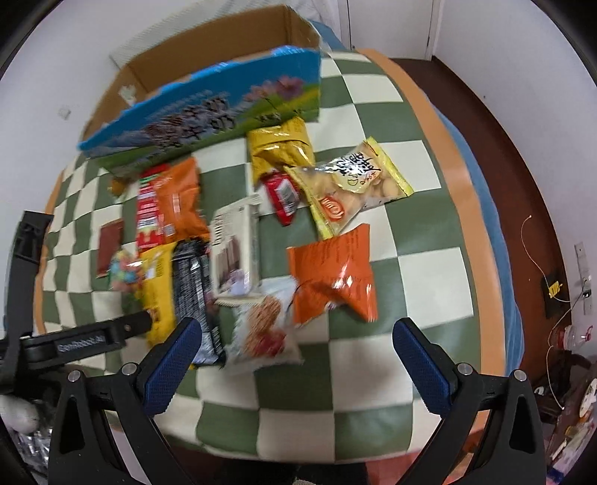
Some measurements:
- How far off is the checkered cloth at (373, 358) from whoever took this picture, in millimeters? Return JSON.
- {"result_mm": 192}
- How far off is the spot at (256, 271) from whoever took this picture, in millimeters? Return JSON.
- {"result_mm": 233}
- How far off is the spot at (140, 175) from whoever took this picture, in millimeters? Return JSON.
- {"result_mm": 290}
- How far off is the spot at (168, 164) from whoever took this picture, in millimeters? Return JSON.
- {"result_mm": 287}
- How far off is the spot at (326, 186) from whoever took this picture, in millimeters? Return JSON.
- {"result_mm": 227}
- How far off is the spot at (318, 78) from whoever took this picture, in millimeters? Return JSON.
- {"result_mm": 204}
